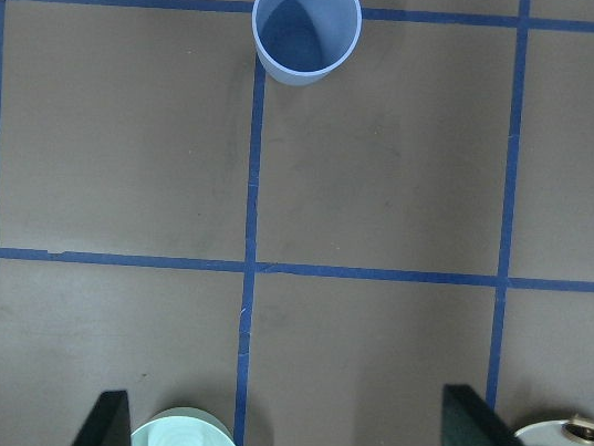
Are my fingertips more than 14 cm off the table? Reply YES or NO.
YES.
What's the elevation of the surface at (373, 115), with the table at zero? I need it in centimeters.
0.0 cm.
